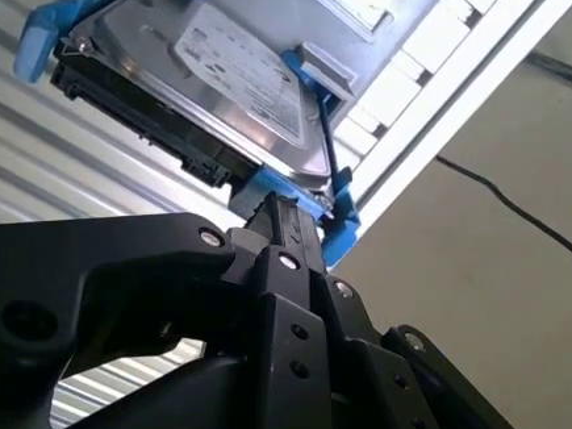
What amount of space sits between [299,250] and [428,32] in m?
0.22

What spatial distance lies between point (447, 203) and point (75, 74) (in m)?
1.22

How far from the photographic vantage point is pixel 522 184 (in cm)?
126.6

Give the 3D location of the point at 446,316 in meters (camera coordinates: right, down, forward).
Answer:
(0.453, 0.289, 1.460)

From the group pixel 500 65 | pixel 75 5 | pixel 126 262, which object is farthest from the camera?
pixel 500 65

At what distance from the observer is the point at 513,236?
1.33 metres

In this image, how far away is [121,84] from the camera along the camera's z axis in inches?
6.13

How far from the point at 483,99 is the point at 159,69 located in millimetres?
224

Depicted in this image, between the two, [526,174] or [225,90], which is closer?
[225,90]

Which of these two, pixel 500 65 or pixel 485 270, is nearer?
pixel 500 65

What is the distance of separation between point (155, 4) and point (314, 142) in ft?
0.28

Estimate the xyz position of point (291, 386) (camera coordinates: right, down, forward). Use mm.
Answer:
(1, 25, 74)

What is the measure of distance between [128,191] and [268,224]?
22.4cm

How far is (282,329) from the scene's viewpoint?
0.09 meters

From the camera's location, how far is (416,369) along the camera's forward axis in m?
0.10

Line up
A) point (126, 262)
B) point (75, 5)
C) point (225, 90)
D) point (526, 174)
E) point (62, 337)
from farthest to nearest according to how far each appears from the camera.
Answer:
point (526, 174)
point (225, 90)
point (75, 5)
point (126, 262)
point (62, 337)

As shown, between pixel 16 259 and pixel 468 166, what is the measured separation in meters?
1.26

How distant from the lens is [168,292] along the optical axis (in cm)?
9.7

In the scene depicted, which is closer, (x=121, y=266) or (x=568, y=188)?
(x=121, y=266)

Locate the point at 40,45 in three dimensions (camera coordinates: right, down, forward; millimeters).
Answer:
(-65, -45, 139)

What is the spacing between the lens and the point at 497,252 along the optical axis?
1.36 meters

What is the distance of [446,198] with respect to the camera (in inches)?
50.21

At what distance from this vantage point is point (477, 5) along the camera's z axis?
0.973 feet
